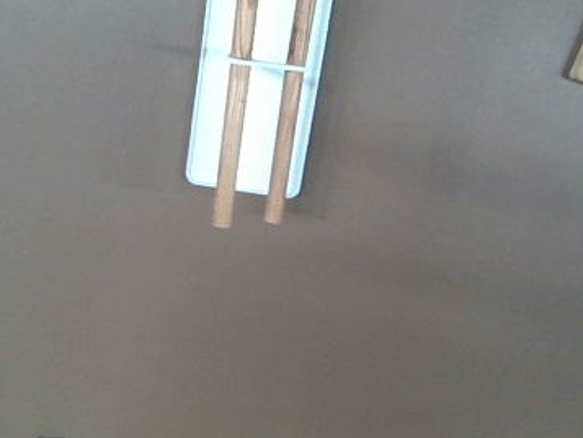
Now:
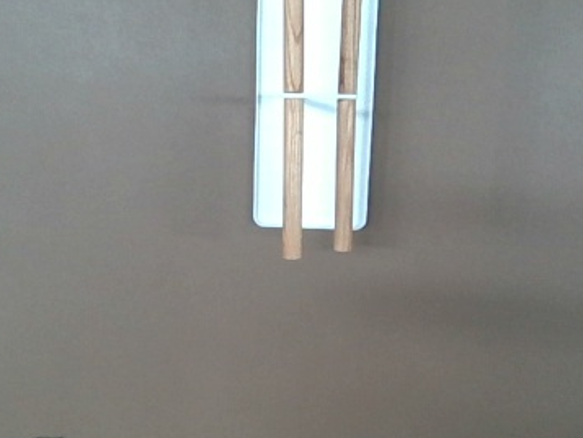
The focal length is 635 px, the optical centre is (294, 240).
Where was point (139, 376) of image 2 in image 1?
[53, 320]
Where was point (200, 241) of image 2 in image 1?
[128, 190]
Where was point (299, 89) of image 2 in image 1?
[247, 55]
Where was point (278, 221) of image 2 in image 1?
[211, 183]
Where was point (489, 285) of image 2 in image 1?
[410, 265]
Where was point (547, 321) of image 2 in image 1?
[460, 304]
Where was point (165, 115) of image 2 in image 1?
[103, 55]
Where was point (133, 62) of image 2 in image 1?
out of view
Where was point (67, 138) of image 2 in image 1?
out of view
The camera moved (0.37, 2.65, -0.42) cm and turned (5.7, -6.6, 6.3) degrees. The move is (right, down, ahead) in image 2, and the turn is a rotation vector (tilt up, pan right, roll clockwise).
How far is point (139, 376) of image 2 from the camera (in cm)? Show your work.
Same point in image 1: (53, 320)
Lens distortion: small
Without the rotation = (53, 320) rotated by (-5.7, 6.6, -6.3) degrees = (143, 403)
Shift in y = 403 - 376 = 27 px
Pixels from centre = 403 - 240 = 163 px
Depth = (focal length * move down - pixels from centre * move ahead) / shift = (635 * 2.65 - 163 * (-0.42)) / 27 = (1682.75 - (-68.46)) / 27 = 1751.21 / 27 = 64.9 cm
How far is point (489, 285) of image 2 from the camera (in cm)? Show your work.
Same point in image 1: (410, 265)
Lens distortion: small
Without the rotation = (410, 265) rotated by (-5.7, 6.6, -6.3) degrees = (494, 313)
Shift in y = 313 - 285 = 28 px
Pixels from centre = 313 - 240 = 73 px
Depth = (focal length * move down - pixels from centre * move ahead) / shift = (635 * 2.65 - 73 * (-0.42)) / 28 = (1682.75 - (-30.66)) / 28 = 1713.41 / 28 = 61.2 cm
